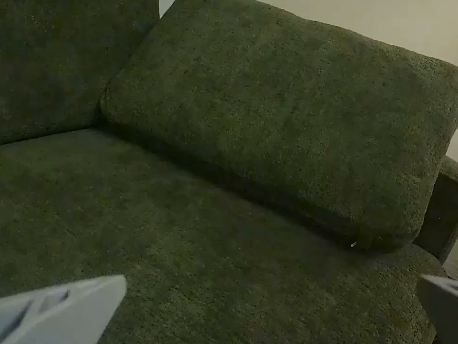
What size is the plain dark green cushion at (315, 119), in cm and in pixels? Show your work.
True size ~ 46.3 cm
Edges: (137, 50), (439, 168)
Size in pixels = sqrt((439 - 137)**2 + (168 - 50)**2) = 324 px
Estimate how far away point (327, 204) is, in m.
0.543
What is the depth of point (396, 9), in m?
1.519
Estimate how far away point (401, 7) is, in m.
1.508
